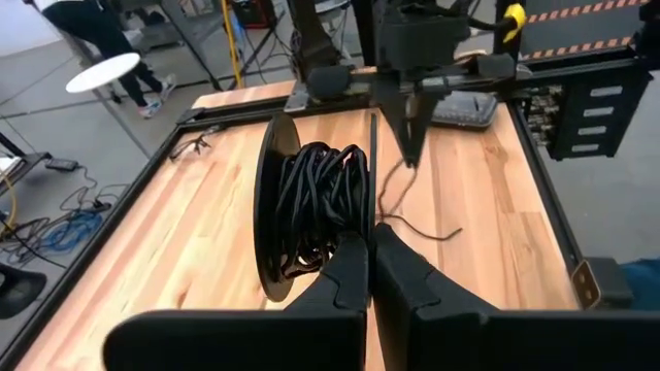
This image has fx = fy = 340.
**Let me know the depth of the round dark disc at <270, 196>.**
The z-distance from the camera to the round dark disc at <270, 196> is 4.8 in.

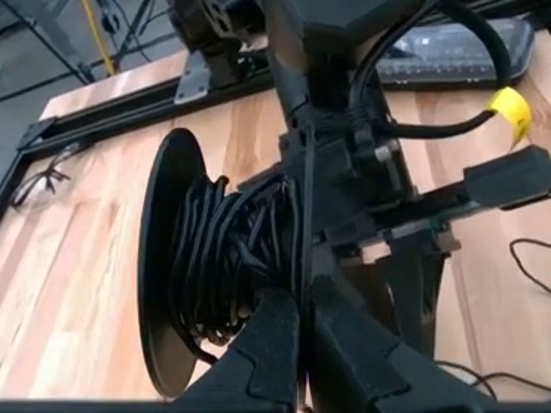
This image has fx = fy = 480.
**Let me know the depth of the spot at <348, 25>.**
The z-distance from the camera to the spot at <348, 25> is 7.5 in.

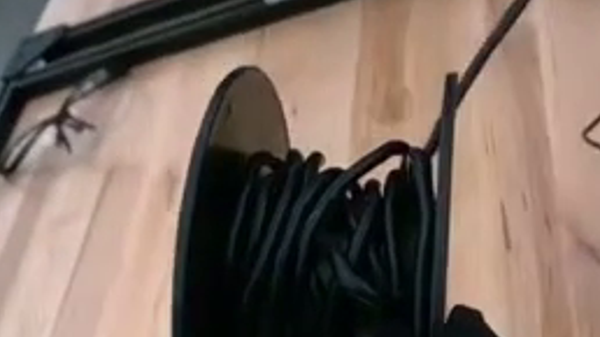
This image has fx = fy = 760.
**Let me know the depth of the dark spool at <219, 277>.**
The z-distance from the camera to the dark spool at <219, 277> is 4.6 in.

